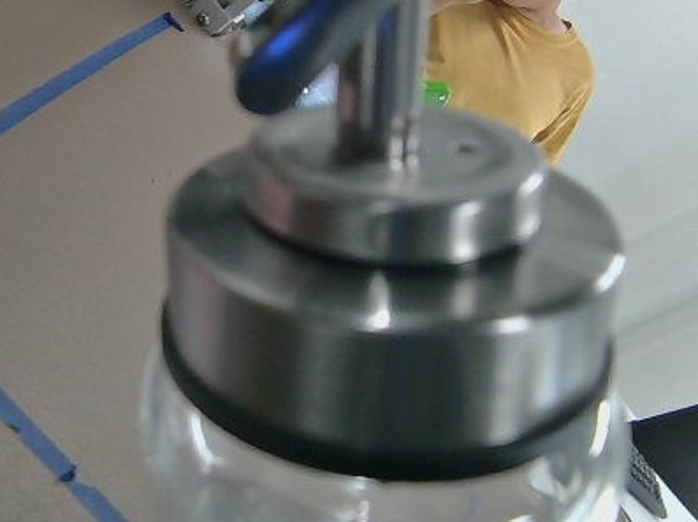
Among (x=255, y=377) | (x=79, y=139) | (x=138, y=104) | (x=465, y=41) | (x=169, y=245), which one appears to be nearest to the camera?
(x=255, y=377)

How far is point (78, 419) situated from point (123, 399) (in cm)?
2.9

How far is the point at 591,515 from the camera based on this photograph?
27.1 cm

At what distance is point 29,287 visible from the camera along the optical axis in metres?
0.342

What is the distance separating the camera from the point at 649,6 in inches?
93.73

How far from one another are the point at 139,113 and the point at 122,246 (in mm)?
112

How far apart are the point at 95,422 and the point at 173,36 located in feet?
1.065

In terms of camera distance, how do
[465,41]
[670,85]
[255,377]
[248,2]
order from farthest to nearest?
[670,85] → [465,41] → [248,2] → [255,377]

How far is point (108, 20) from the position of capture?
0.503m

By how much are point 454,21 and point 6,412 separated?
1.351m

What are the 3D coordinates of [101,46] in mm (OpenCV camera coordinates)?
(-152, -132, 482)

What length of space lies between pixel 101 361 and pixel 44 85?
160 millimetres

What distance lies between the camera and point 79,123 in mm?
427

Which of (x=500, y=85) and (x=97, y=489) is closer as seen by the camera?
(x=97, y=489)

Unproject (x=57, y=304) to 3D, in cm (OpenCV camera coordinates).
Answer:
(-12.8, 2.0, 35.1)

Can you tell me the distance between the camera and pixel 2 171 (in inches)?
14.21

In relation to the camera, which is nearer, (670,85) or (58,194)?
(58,194)

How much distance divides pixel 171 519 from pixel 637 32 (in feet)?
8.062

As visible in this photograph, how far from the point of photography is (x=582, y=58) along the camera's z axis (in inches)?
64.76

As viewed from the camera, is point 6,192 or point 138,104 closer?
point 6,192

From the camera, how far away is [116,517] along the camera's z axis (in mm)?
325

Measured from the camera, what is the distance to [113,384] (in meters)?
0.358

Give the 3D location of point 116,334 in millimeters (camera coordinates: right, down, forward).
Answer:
(-108, 35, 374)
